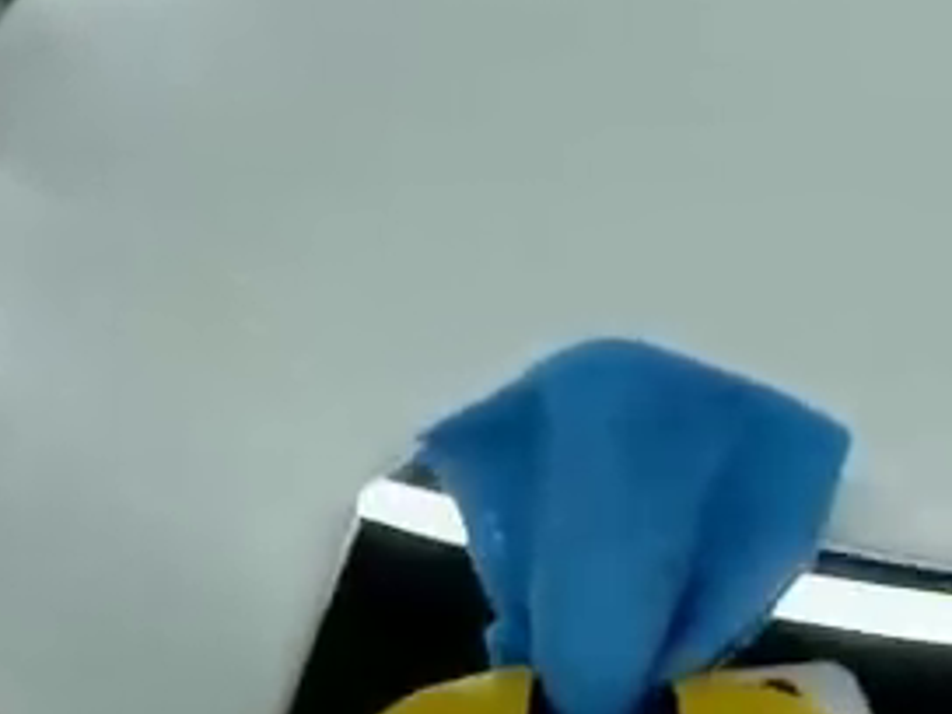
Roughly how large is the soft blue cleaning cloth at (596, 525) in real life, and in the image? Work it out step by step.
True size ≈ 5.8 cm
Edges: (490, 627), (749, 382)
Size in the image = √((749 - 490)² + (627 - 382)²) = 357 px
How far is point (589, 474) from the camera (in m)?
0.107
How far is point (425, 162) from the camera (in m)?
0.216
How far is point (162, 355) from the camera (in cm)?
20.9
